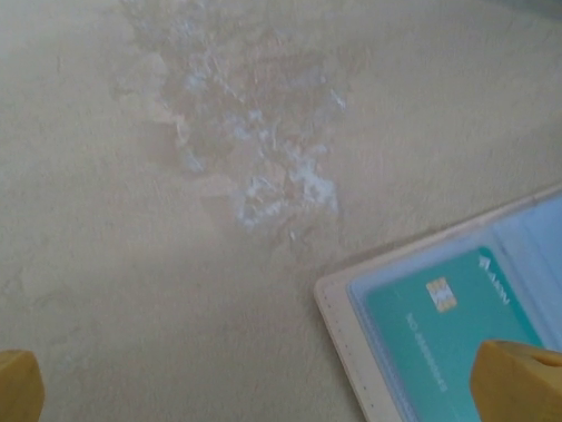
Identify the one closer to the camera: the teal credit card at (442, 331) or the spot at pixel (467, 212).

The teal credit card at (442, 331) is closer.

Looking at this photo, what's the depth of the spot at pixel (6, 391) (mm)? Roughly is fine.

I'd estimate 80 mm.

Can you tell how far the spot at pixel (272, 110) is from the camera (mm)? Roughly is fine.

190 mm from the camera.

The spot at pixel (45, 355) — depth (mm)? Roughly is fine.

It's roughly 150 mm from the lens.

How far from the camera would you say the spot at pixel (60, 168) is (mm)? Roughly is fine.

Its depth is about 172 mm.

